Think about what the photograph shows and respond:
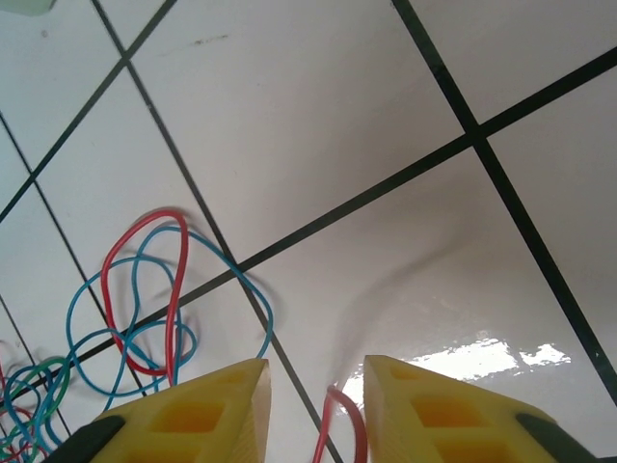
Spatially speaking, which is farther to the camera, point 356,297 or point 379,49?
point 356,297

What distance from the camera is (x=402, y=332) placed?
128 mm

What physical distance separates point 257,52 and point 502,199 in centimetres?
9.2

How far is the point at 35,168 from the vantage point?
8.05 inches

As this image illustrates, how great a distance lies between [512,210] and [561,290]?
0.03 metres

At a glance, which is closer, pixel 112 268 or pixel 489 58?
pixel 489 58

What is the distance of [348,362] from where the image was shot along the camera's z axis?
14.0 centimetres

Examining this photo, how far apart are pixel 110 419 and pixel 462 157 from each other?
0.10 meters

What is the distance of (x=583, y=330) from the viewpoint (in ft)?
0.34

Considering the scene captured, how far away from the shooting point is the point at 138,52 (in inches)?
6.06

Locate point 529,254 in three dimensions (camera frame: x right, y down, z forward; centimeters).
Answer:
(6.2, 0.5, 10.5)

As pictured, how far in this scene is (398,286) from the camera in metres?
0.12

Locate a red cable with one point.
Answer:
(360, 430)

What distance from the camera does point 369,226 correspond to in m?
0.12

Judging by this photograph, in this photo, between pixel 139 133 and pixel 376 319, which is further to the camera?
pixel 139 133

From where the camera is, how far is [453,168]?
110 mm

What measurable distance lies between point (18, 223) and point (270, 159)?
0.599 ft

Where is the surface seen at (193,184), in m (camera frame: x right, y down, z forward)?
(-0.047, -0.021, 0.156)
